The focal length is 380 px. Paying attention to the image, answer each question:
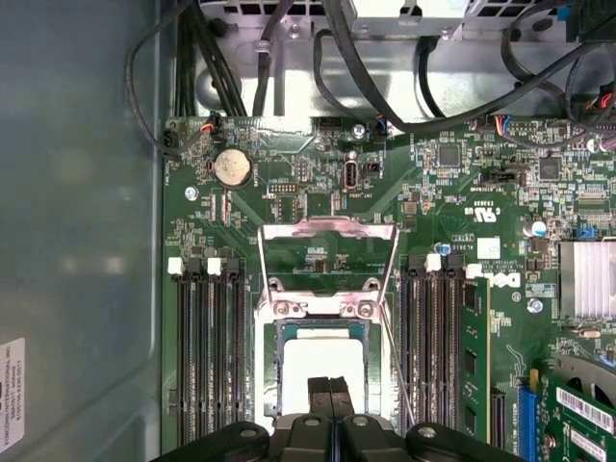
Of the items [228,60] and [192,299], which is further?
[228,60]

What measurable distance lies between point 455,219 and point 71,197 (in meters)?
0.187

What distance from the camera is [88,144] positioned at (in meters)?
0.147

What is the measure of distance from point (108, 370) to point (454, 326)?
0.173 meters

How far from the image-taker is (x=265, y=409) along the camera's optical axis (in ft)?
0.693

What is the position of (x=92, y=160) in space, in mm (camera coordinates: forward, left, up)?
(151, 85, 30)

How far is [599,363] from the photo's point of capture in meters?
0.170

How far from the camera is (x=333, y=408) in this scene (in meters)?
0.125

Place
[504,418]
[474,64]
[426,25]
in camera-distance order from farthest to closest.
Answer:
1. [474,64]
2. [504,418]
3. [426,25]

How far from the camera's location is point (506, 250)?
21.6cm

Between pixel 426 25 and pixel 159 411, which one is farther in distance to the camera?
pixel 159 411

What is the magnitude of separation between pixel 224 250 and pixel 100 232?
7.1cm

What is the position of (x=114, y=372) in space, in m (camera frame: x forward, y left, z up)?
(0.166, 0.084, -0.060)

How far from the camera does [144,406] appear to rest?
7.81 inches

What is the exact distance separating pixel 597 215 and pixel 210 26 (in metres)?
0.254

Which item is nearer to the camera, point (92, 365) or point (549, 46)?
point (92, 365)

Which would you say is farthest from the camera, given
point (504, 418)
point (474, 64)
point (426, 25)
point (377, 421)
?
point (474, 64)

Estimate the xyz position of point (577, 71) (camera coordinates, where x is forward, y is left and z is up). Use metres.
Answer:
(0.229, -0.165, 0.099)

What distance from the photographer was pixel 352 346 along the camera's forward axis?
20.6 centimetres

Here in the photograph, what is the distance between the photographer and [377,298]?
21.2 centimetres

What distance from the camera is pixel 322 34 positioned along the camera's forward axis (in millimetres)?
181

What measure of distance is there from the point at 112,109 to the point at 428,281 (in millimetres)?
179

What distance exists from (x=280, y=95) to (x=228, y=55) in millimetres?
43
